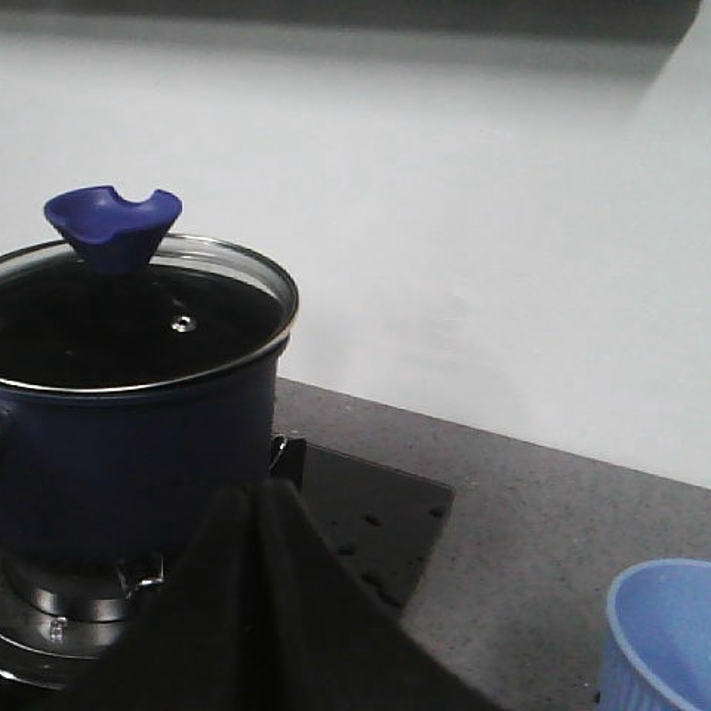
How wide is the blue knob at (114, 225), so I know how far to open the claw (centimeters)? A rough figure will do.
5 centimeters
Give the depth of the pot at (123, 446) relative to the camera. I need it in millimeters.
279 millimeters
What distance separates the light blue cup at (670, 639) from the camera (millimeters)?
261 millimeters
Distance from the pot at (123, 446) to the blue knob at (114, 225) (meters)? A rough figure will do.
0.11 meters
